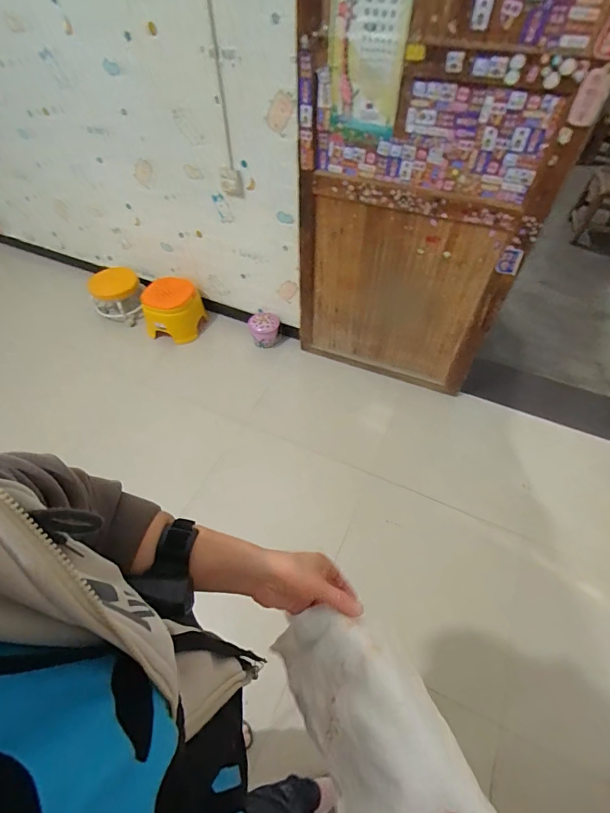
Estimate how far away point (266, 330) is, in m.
1.827
